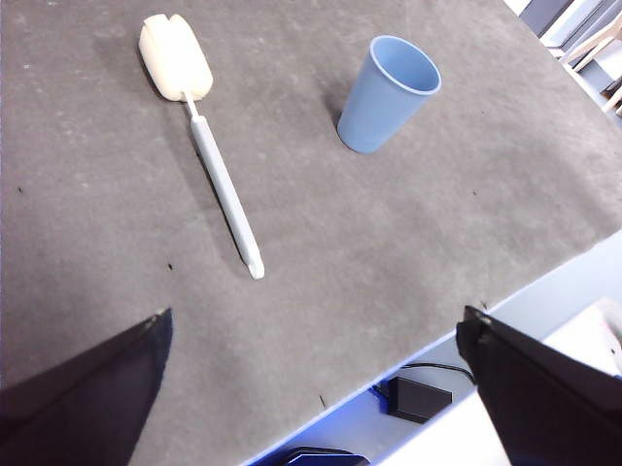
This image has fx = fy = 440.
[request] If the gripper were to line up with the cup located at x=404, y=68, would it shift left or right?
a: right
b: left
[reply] a
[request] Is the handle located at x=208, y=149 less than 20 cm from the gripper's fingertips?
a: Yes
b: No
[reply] b
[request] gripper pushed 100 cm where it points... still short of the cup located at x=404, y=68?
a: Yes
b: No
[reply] b
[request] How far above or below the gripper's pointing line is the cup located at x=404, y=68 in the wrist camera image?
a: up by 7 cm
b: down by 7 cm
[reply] a
